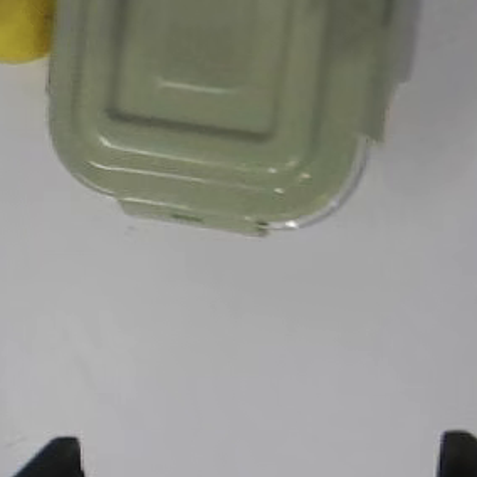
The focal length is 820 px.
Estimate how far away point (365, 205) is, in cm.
29.7
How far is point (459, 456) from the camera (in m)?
0.109
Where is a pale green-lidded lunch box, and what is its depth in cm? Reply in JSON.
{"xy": [222, 76], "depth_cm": 24.9}
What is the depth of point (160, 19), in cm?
25.3
